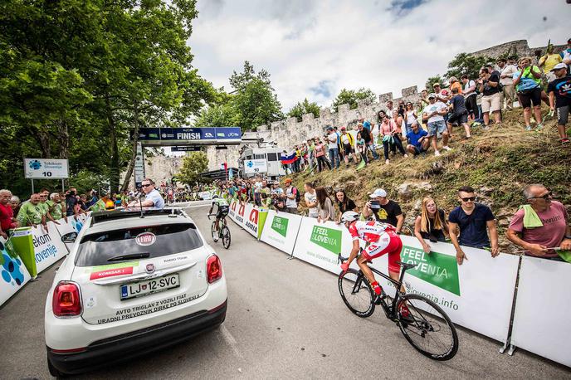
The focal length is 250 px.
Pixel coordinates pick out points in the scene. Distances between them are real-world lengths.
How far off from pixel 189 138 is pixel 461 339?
947 inches

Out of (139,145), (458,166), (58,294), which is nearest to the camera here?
(58,294)

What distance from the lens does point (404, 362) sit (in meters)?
2.76

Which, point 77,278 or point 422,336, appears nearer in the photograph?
point 77,278

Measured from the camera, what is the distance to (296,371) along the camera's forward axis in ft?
8.77

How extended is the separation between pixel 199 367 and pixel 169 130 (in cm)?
2300

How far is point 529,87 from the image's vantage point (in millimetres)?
6531

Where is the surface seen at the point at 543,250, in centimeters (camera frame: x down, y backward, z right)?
(71, -286, 298)

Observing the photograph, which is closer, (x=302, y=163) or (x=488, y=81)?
(x=488, y=81)

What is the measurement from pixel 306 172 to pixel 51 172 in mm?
12747

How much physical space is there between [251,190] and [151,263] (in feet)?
42.2

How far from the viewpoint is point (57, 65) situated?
760 cm

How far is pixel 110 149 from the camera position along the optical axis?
19.8 meters

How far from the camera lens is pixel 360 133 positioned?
1088 cm

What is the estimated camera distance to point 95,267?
8.16 ft

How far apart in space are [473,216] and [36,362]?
19.4 feet

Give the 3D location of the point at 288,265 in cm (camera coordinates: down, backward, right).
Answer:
(195, -641, 8)

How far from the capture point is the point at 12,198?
22.4 feet

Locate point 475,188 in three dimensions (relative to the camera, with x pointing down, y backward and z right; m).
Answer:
(-0.03, -6.37, 4.90)

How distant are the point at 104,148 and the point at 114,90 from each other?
10395mm

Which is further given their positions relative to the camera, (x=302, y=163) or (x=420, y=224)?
(x=302, y=163)

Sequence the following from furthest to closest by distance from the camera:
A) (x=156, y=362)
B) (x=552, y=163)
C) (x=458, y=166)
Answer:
(x=458, y=166), (x=552, y=163), (x=156, y=362)

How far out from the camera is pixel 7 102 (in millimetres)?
7133
